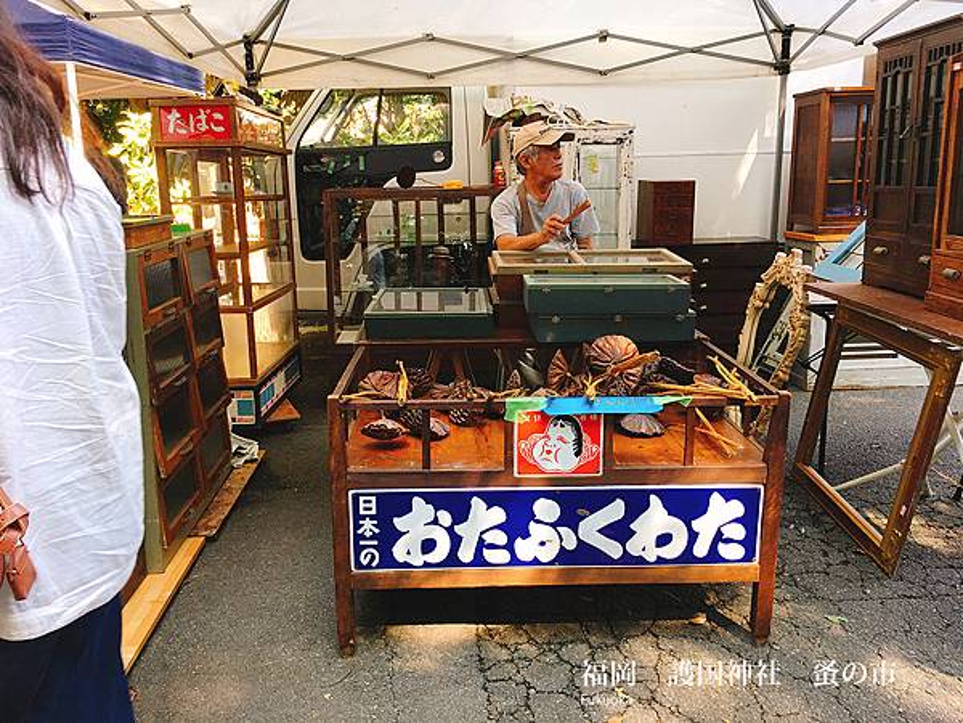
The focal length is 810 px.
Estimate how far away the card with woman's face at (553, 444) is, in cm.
257.2
